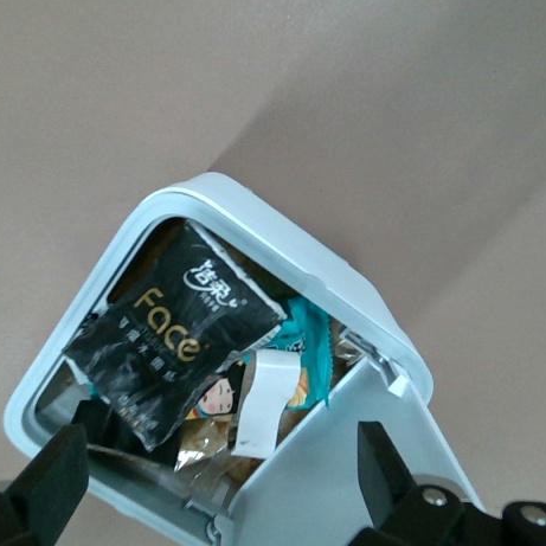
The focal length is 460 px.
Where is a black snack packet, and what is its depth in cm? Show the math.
Position in the image: (196, 312)
Opposite edges: (129, 290), (210, 375)
Apparent size = sqrt((210 - 129)^2 + (375 - 290)^2) = 117 px
Physical size ≈ 4.9 cm
Distance from the camera = focal length * physical size / apparent size = 460 * 4.9 / 117 = 19.3 cm
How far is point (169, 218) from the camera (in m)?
0.184
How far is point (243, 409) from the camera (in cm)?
21.5
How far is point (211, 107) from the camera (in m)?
0.280
